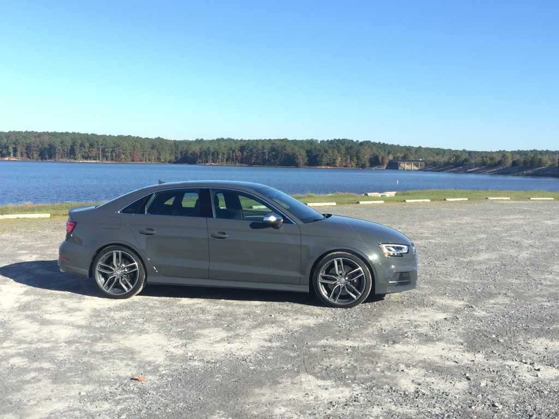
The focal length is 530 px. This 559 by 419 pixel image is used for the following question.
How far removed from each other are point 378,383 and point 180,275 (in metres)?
3.52

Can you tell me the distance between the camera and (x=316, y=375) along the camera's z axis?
4660mm

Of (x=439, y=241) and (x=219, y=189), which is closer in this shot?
(x=219, y=189)

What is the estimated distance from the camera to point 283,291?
25.5 feet

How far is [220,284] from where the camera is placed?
710 cm

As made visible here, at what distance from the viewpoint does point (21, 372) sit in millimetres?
4695

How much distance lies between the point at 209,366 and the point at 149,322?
165 centimetres

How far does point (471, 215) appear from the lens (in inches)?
797

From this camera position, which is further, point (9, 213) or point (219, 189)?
point (9, 213)

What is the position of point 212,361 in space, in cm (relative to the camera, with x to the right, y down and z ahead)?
(-63, 144, 498)

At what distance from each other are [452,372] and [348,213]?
53.4 ft

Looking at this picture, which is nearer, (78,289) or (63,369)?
(63,369)

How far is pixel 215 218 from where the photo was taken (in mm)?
7188

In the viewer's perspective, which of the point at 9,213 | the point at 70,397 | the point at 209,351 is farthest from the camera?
the point at 9,213

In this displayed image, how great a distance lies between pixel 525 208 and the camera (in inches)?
969

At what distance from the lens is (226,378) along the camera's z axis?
4.59m

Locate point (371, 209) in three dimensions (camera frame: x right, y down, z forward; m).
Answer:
(4.13, -0.01, 23.59)

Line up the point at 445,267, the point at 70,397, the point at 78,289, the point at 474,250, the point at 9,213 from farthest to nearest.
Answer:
1. the point at 9,213
2. the point at 474,250
3. the point at 445,267
4. the point at 78,289
5. the point at 70,397

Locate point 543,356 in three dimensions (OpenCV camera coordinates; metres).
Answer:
(2.58, 1.44, 5.14)

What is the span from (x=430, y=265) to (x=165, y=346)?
234 inches

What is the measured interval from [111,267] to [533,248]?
9.23m

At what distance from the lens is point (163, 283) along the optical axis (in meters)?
7.23

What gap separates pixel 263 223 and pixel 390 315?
79.3 inches
